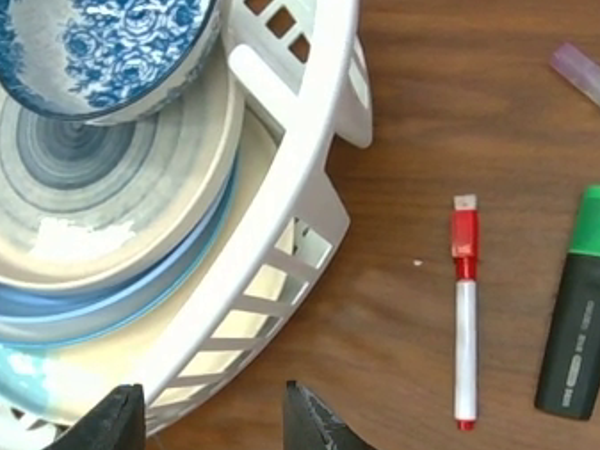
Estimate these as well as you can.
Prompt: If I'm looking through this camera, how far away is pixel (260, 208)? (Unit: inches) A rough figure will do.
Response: approximately 9 in

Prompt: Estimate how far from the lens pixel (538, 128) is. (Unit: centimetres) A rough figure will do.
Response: approximately 36 cm

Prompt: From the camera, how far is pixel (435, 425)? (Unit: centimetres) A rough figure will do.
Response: approximately 35 cm

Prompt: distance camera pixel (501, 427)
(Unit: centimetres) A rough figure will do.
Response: approximately 34 cm

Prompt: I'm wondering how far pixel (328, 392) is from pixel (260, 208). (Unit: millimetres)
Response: approximately 172 mm

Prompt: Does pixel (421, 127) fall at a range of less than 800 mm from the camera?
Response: yes

